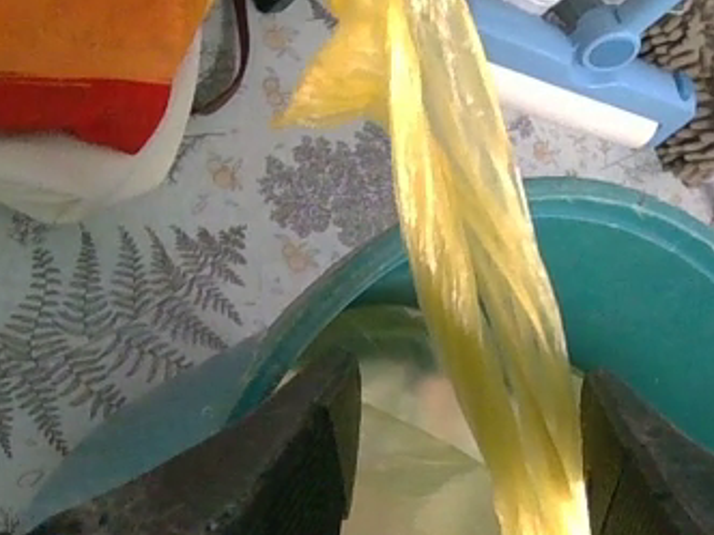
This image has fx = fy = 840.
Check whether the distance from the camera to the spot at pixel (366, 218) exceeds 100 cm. Nope.
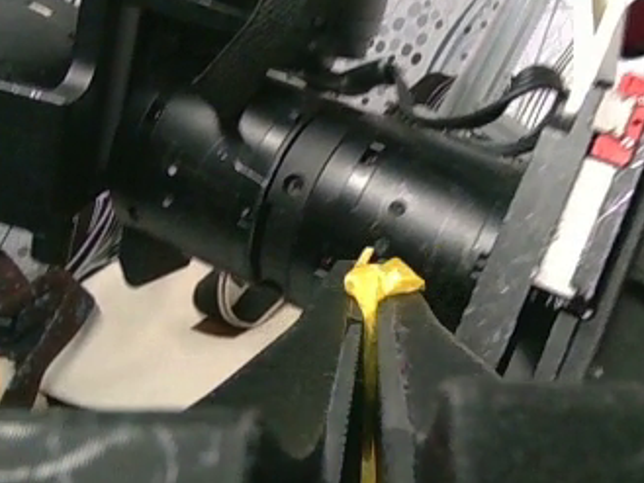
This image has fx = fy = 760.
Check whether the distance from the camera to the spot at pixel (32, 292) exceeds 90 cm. Nope.
